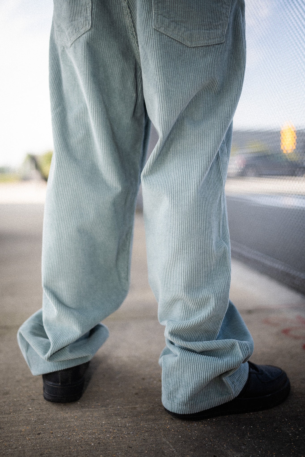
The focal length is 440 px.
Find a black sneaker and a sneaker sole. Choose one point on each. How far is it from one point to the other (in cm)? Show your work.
Black sneaker: at (251, 395), depth ≈ 91.2 cm
Sneaker sole: at (63, 392), depth ≈ 93.6 cm
Offset in the image plane ≈ 39.5 cm
Depth offset = 93.6 − 91.2 = 2.4 cm
Distance = √(offset in the image plane² + depth offset²) = √(39.5² + 2.4²) = 39.6 cm
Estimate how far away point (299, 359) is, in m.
1.128
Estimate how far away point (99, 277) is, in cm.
97.0
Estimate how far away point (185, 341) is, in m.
0.860
